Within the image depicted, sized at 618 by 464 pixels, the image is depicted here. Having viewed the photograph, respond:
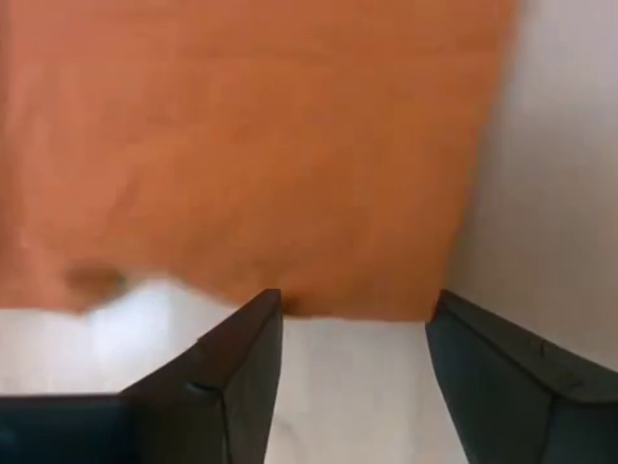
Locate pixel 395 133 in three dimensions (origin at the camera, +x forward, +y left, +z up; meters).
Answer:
(0.108, -0.022, 0.025)

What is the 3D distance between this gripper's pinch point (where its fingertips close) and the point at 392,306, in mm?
12

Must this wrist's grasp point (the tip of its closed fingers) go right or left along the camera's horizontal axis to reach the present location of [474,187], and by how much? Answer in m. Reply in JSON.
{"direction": "right", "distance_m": 0.028}

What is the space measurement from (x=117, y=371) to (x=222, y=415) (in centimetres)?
13.4

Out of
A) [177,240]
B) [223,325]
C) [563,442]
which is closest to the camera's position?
[563,442]

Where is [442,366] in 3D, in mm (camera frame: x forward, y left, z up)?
(92, -30, -30)

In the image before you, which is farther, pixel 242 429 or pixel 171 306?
pixel 171 306

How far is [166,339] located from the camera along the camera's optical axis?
157mm

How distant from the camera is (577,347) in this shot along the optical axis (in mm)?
94

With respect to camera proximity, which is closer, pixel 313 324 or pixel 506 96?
pixel 506 96

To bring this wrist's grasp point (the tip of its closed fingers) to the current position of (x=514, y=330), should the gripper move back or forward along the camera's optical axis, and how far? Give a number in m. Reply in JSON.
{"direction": "back", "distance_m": 0.027}

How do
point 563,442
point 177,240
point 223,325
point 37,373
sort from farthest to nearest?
point 37,373, point 177,240, point 223,325, point 563,442

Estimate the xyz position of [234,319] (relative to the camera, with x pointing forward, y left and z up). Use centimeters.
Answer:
(8.5, 1.5, -1.8)

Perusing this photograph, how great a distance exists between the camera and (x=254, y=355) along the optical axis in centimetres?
7.8

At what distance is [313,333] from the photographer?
127 millimetres

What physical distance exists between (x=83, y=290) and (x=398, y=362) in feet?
0.440

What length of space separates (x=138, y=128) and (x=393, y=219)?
9.6 centimetres

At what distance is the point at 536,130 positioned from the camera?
93 millimetres

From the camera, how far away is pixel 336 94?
0.113 m

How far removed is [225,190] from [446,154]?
68 mm

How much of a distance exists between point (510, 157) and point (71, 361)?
0.194 meters

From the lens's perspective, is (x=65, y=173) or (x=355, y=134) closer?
(x=355, y=134)

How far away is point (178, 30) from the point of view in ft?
0.439

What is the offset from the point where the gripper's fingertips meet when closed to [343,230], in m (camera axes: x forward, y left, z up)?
(0.008, 0.003, 0.019)

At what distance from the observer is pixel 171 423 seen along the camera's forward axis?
44mm

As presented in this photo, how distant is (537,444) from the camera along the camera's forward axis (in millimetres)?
61

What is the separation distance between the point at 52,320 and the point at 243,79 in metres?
0.146
